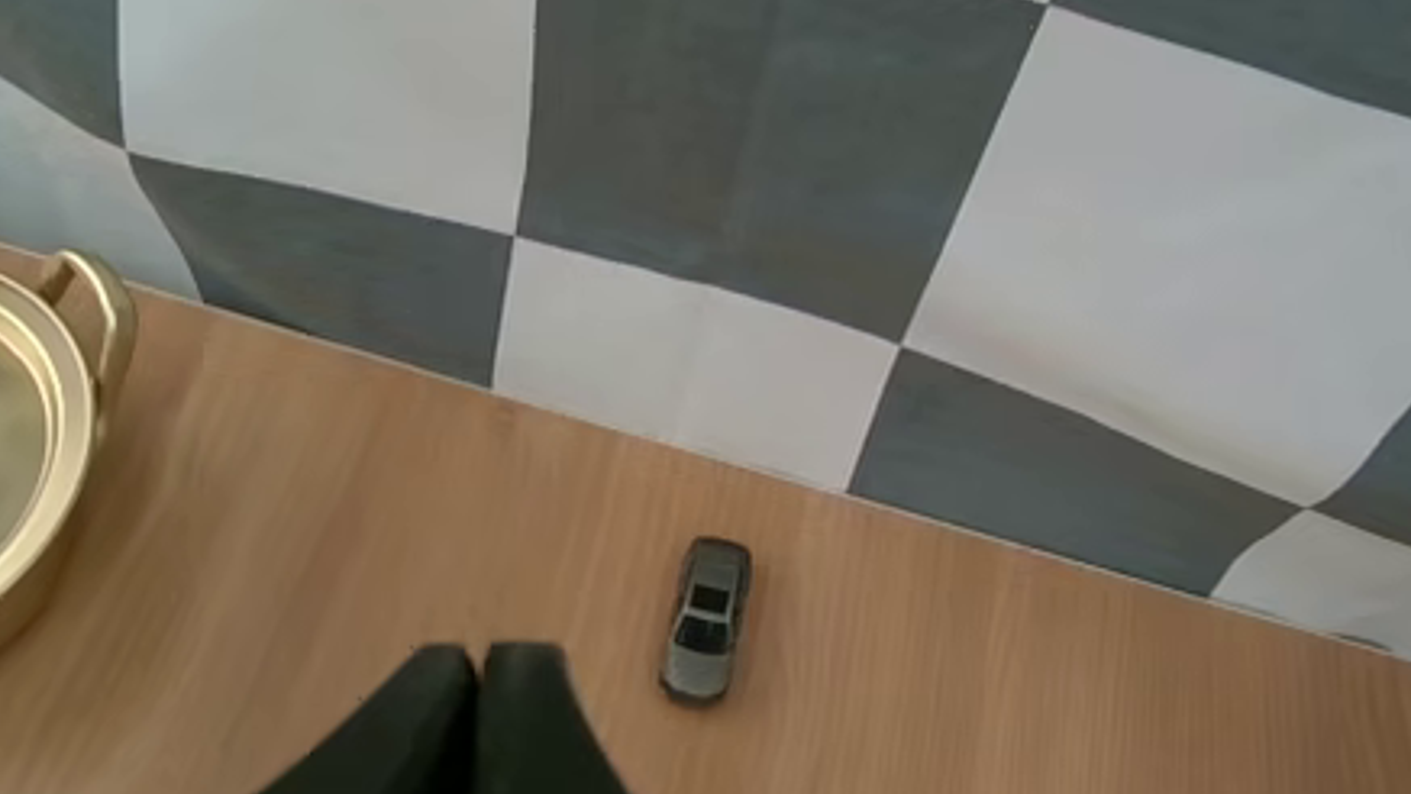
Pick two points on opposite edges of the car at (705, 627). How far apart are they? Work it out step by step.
Real size ≈ 6.2 cm
Edges: (691, 700), (724, 539)
Size in the image = √((724 − 691)² + (700 − 539)²) = 164 px
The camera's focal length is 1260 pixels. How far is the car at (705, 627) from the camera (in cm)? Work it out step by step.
Distance = focal length × real size / size in the image = 1260 × 6.2 / 164 = 47.6 cm
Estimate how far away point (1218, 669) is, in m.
0.498
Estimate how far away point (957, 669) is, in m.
0.489
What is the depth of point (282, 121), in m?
0.478
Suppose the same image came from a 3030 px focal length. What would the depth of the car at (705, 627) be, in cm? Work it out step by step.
Distance = focal length × real size / size in the image = 3030 × 6.2 / 164 = 114.5 cm
